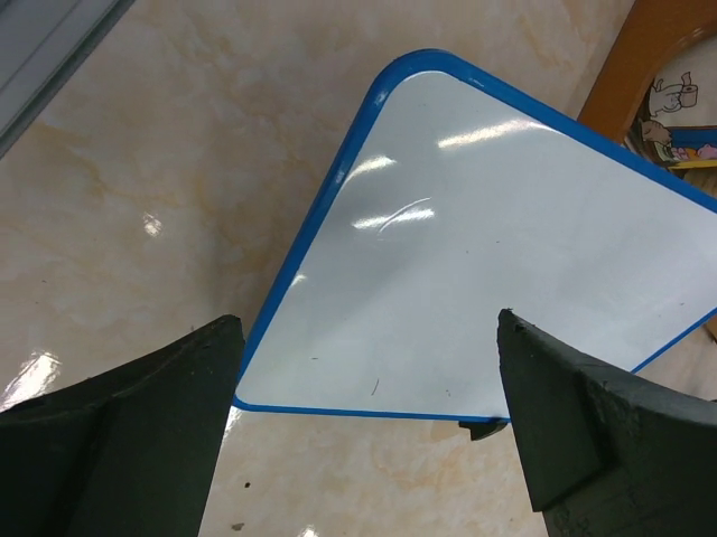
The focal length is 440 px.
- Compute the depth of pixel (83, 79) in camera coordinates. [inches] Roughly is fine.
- 7 in
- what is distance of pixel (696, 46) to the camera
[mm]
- 334 mm
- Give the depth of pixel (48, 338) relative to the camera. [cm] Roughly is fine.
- 20 cm
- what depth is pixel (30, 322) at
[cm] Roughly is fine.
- 19 cm
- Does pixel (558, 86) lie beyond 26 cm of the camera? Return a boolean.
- True
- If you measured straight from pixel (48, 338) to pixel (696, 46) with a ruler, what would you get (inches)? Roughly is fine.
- 18 in
